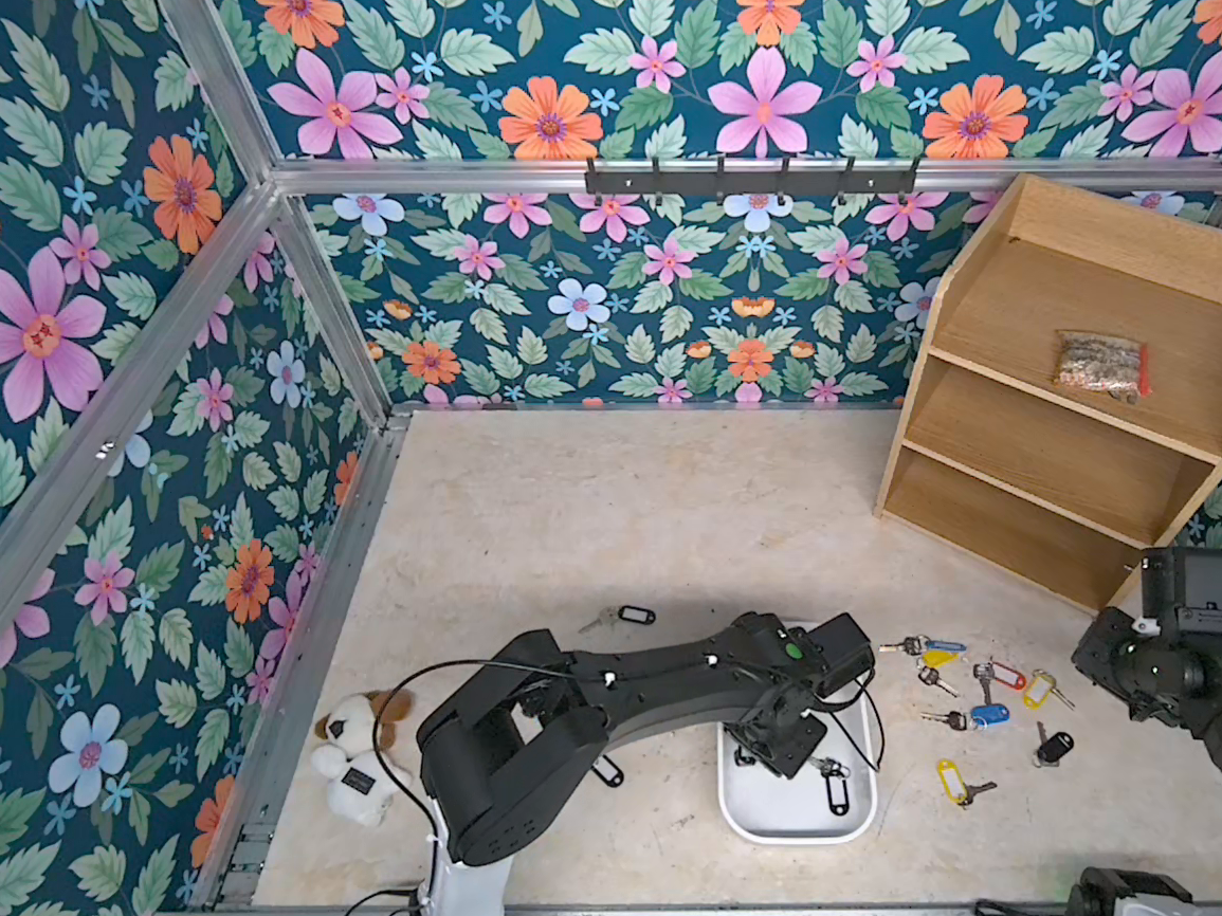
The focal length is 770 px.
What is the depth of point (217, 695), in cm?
89.2
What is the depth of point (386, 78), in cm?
87.2
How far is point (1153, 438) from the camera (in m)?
0.770
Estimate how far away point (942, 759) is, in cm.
88.3
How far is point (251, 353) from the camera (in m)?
0.959
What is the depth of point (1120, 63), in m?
0.862
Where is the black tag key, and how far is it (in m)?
(634, 615), 0.994 m
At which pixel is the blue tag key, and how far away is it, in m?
(996, 713), 0.911 m
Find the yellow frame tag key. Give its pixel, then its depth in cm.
(962, 792), 85.0 cm
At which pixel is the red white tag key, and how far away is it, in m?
(988, 672), 0.944 m
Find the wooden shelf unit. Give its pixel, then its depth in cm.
(1092, 361), 79.9 cm
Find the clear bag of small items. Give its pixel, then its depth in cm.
(1122, 368), 78.7 cm
